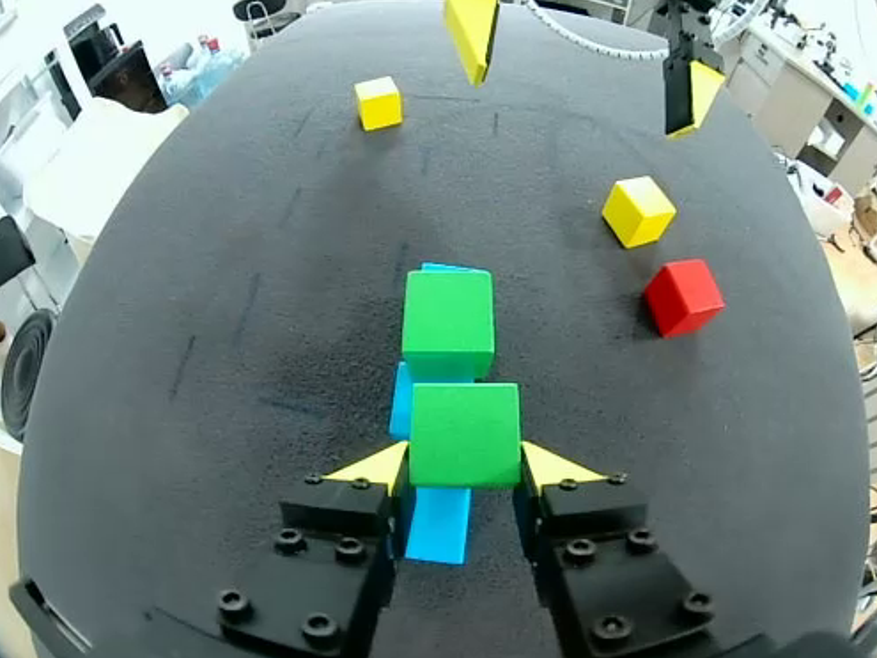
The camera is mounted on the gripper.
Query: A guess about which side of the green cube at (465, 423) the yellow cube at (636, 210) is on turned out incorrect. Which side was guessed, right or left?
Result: Left
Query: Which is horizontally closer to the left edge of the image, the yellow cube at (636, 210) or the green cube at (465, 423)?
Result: The green cube
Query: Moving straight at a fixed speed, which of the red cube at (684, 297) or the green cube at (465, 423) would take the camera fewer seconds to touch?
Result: The green cube
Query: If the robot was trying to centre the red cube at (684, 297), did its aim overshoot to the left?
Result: Yes
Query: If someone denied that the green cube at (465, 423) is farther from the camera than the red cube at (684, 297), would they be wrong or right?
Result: Right
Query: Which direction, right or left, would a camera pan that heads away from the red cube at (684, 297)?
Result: Left
